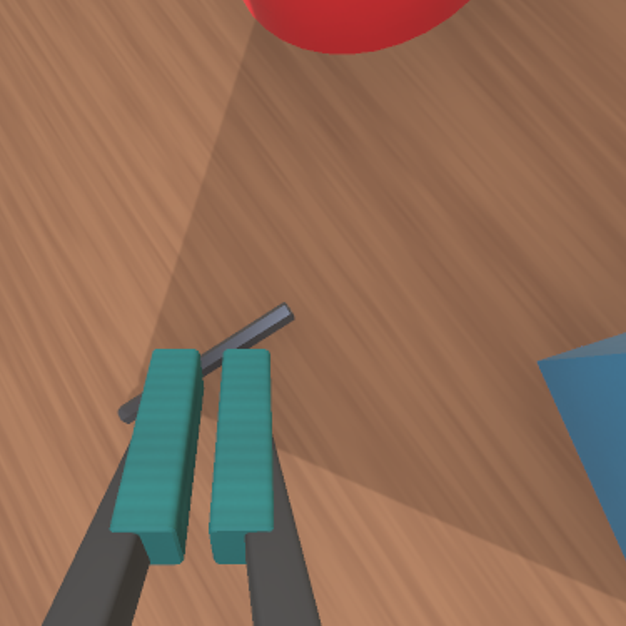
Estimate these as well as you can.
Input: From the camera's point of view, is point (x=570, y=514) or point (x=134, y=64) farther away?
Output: Probably point (x=134, y=64).
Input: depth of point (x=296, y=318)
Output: The depth is 10.6 cm.
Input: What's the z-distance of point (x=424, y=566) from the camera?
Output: Point (x=424, y=566) sits about 9.5 cm away.
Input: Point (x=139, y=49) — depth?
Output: About 12.2 cm.
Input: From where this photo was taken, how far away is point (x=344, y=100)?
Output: Its depth is about 11.2 cm.
